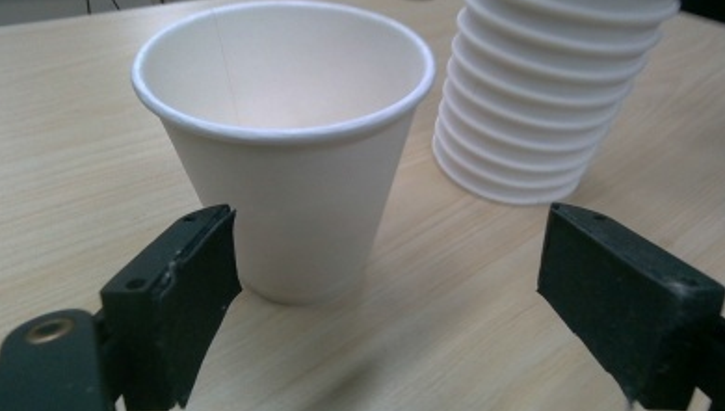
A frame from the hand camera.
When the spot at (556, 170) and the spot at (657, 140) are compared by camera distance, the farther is the spot at (657, 140).
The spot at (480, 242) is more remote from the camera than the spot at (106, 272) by 0.03 m.
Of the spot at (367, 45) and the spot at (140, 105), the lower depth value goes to the spot at (367, 45).
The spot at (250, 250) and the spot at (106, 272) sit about 0.08 m from each other.
